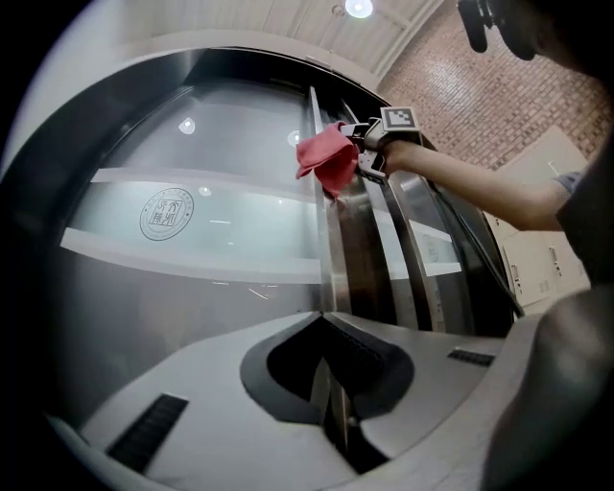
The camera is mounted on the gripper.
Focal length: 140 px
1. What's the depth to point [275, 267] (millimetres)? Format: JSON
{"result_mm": 259}
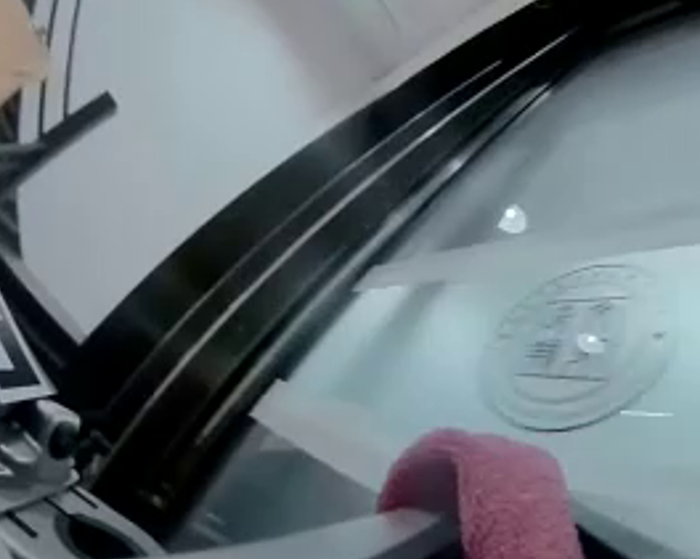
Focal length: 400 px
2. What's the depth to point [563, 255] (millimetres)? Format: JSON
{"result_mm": 251}
